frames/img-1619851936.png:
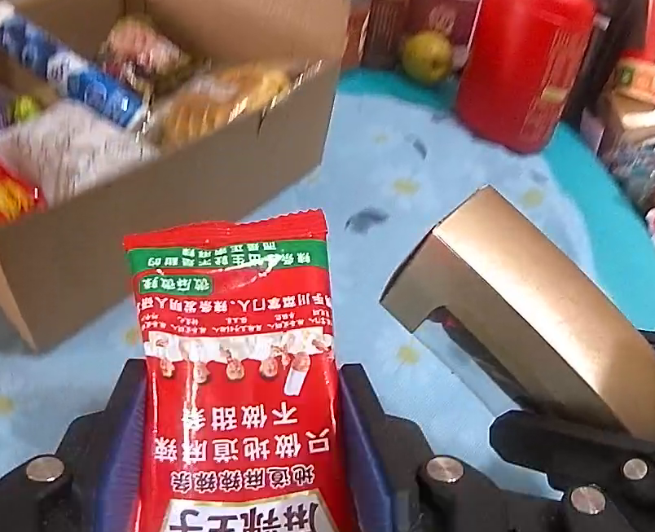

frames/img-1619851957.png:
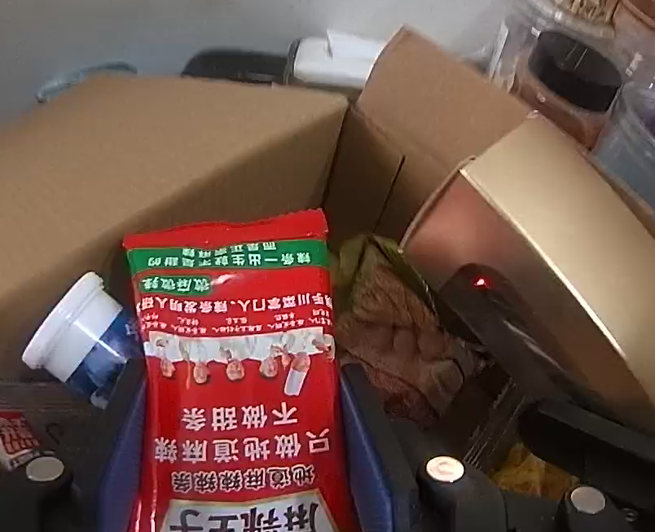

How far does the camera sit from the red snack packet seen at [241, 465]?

9.9 centimeters from the camera.

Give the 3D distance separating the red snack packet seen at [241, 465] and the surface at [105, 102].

Around 23.1 centimeters, point to point.

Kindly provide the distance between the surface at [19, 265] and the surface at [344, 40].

~30.7 centimeters

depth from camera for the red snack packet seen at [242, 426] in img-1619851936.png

The red snack packet seen at [242, 426] in img-1619851936.png sits about 10.3 centimeters away.

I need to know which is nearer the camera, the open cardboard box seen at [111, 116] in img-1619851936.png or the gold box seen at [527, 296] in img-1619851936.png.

The closer one is the gold box.

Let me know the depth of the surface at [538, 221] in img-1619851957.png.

I'd say 9.9 centimeters.

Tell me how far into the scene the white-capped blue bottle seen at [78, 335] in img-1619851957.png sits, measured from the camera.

11.2 centimeters or so.

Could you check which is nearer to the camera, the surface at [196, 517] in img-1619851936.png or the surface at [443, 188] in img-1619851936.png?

The nearer one is the surface at [196, 517] in img-1619851936.png.

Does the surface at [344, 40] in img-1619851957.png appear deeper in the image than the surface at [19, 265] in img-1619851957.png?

yes

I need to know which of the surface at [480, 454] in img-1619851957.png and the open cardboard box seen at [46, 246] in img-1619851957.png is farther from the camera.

My answer is the surface at [480, 454] in img-1619851957.png.

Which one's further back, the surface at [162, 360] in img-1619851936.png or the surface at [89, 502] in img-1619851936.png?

The surface at [162, 360] in img-1619851936.png is deeper.

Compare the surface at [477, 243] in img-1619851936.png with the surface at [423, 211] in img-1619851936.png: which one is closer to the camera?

Going with the surface at [477, 243] in img-1619851936.png.

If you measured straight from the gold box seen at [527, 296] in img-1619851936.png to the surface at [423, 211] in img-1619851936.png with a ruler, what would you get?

Best guess: 20.6 centimeters.

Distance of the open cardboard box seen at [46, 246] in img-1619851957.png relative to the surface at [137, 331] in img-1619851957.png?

About 4.1 centimeters, straight-line.

